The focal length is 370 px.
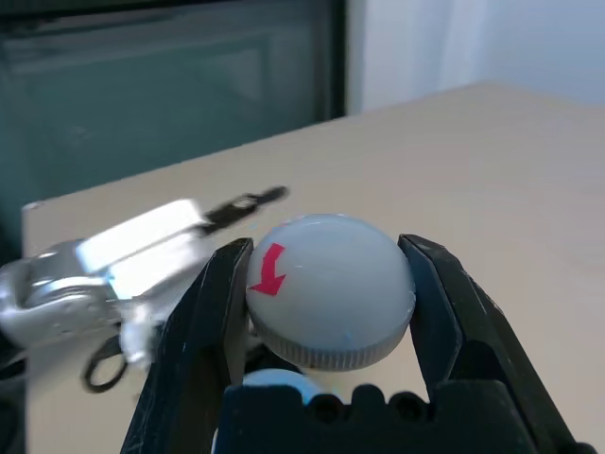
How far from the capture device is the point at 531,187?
0.646 meters

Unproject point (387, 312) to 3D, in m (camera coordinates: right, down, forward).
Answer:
(0.025, 0.024, 0.105)

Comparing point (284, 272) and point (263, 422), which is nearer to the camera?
point (263, 422)

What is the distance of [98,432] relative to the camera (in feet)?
1.088

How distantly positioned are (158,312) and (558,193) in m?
0.683

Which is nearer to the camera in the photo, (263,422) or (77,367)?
(263,422)

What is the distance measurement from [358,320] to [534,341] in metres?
0.379

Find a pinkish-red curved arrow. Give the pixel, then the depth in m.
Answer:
(269, 270), 0.113 m

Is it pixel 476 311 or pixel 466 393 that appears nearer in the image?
pixel 466 393

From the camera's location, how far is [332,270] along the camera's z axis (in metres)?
0.111

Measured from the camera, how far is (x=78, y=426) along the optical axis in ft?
1.108

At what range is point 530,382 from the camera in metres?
0.071

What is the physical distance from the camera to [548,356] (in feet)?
1.223

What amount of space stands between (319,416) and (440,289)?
0.048 metres

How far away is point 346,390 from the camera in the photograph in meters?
0.336

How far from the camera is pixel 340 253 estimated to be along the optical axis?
116 millimetres

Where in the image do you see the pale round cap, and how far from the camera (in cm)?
(333, 294), 10.7 cm

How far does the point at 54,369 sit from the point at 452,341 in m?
0.438

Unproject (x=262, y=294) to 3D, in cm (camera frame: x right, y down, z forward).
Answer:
(-1.0, 2.0, 10.9)
